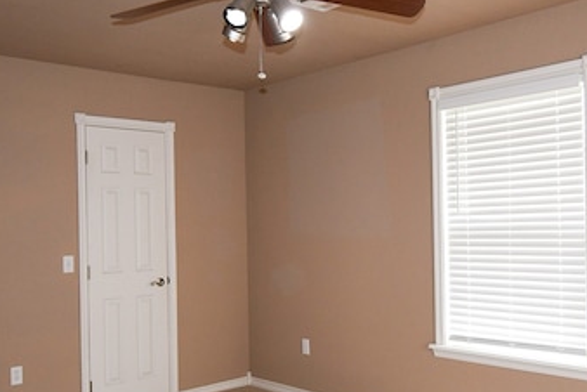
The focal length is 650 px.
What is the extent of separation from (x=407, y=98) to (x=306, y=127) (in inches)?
41.9

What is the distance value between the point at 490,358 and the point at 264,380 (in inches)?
94.0

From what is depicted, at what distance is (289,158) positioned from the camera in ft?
17.9

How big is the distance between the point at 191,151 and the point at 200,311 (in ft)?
4.48

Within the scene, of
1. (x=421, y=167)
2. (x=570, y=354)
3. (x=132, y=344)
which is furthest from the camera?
(x=132, y=344)

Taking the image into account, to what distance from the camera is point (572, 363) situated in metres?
3.52

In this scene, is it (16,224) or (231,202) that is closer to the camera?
(16,224)

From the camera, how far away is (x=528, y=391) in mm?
3696

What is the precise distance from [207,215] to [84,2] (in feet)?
8.00

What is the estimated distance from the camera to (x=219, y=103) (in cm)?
577

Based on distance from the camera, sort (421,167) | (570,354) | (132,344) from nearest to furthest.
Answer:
(570,354)
(421,167)
(132,344)

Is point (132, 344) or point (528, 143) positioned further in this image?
point (132, 344)

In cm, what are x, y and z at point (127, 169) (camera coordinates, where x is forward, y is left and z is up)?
(521, 131, 21)

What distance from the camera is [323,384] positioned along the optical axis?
5076 mm

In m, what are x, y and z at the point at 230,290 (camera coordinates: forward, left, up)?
(5.73, 0.56, -0.84)

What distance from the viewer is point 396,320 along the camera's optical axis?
14.8ft

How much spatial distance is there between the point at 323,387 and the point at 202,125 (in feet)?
7.98

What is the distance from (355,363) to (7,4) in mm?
3272

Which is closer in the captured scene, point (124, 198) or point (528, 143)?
point (528, 143)

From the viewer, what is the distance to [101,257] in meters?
5.04

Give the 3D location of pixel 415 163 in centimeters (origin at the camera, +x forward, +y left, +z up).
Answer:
(440, -84, 22)

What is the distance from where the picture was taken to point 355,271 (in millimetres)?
4840

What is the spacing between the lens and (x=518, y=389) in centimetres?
375
